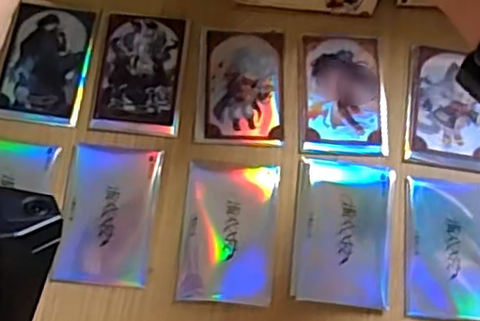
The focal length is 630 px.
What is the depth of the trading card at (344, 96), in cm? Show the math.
Opposite edges: (344, 36), (344, 155)
Physical size ≈ 8.2 cm
Size in pixels = 155 - 36 = 119 px
Depth = focal length × physical size / size in pixels = 630 × 8.2 / 119 = 43.4 cm
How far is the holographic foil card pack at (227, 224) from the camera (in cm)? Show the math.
Opposite edges: (227, 165), (227, 304)
Physical size ≈ 8.9 cm
Size in pixels = 304 - 165 = 139 px
Depth = focal length × physical size / size in pixels = 630 × 8.9 / 139 = 40.3 cm
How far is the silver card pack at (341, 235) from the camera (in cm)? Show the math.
Opposite edges: (347, 161), (338, 307)
Physical size ≈ 9.4 cm
Size in pixels = √((347 - 338)² + (307 - 161)²) = 146 px
Depth = focal length × physical size / size in pixels = 630 × 9.4 / 146 = 40.6 cm
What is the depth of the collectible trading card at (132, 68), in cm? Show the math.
Opposite edges: (143, 16), (132, 134)
Physical size ≈ 8.1 cm
Size in pixels = √((143 - 132)² + (134 - 16)²) = 119 px
Depth = focal length × physical size / size in pixels = 630 × 8.1 / 119 = 42.9 cm
